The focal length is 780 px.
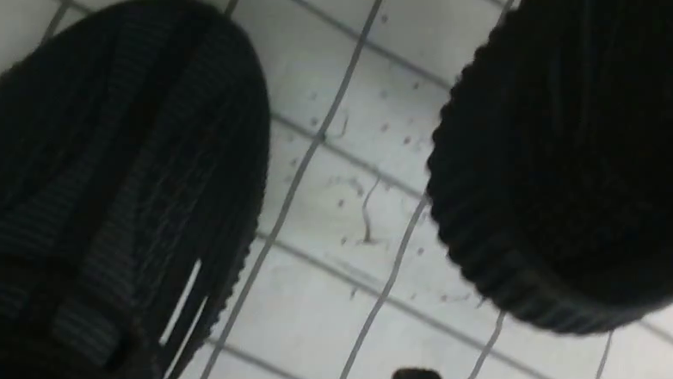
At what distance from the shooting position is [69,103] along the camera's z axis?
0.706ft

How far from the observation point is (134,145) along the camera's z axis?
0.215 metres

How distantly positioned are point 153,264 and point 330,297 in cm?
8.8

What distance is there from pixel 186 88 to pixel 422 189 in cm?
10.6

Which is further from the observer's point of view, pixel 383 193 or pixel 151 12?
pixel 383 193

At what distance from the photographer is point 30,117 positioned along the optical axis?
21.3 centimetres

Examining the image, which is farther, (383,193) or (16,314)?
(383,193)

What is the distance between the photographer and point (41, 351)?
0.601ft

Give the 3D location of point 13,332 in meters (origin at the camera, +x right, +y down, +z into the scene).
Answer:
(-0.078, 0.034, 0.183)

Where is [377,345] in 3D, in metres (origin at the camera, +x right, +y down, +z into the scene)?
(0.015, 0.058, 0.287)

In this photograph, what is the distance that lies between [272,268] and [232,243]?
0.125 feet

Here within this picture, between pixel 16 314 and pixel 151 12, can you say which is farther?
pixel 151 12

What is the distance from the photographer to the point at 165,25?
0.232m

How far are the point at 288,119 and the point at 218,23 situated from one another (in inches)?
1.99

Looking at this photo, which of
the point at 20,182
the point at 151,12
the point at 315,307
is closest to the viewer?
the point at 20,182

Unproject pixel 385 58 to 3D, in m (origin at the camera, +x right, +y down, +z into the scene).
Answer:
(0.018, -0.048, 0.293)

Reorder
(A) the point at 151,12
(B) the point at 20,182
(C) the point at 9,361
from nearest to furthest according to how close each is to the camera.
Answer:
(C) the point at 9,361, (B) the point at 20,182, (A) the point at 151,12

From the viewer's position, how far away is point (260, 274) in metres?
0.274

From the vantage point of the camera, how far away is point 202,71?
0.231 meters

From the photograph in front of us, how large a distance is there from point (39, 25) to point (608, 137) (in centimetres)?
17.9

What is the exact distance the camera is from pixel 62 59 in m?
0.223

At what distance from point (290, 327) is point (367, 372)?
0.034m

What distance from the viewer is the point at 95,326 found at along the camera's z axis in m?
0.193
